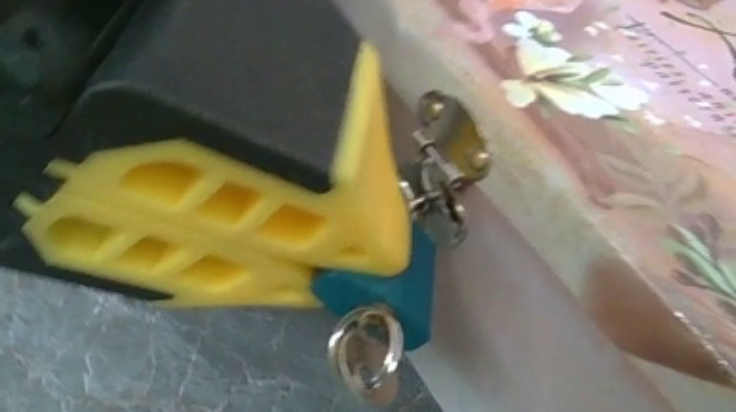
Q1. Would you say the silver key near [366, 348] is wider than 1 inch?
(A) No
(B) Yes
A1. (A)

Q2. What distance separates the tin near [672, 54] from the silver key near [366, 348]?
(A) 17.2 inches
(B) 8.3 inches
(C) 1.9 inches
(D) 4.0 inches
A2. (D)

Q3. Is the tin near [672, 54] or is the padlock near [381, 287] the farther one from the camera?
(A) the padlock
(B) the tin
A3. (B)

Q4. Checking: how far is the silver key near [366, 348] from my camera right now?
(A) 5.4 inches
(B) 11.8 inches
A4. (A)

